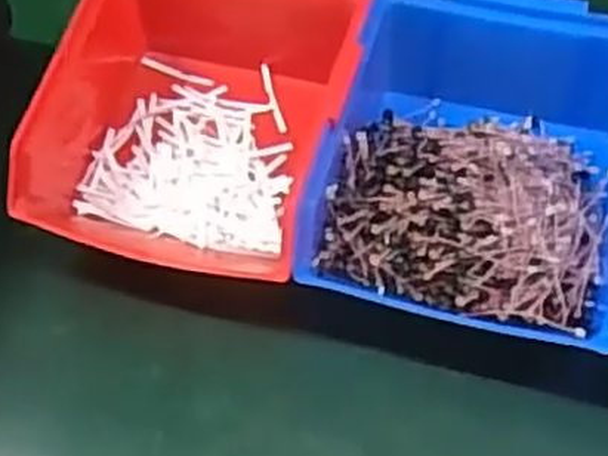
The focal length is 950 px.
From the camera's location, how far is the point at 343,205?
0.378m

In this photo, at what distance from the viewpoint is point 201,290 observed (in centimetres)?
40.1

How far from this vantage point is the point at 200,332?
39.6 cm

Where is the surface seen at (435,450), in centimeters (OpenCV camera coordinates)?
(5.2, 8.8, 37.2)

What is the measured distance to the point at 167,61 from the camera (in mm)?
470

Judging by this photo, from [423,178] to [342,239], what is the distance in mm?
40

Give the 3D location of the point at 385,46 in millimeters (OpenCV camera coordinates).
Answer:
(35, -79, 428)

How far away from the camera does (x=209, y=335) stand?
1.296ft

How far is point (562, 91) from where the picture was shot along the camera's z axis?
0.425 m

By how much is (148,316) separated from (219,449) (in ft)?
0.223

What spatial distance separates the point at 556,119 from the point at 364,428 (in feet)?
0.542

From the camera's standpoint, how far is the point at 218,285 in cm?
40.1

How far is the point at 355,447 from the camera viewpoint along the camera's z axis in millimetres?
369

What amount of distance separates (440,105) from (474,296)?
4.66 inches

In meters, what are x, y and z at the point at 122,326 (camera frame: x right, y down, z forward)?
(-0.077, 0.042, 0.399)

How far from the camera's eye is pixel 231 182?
41.7 cm
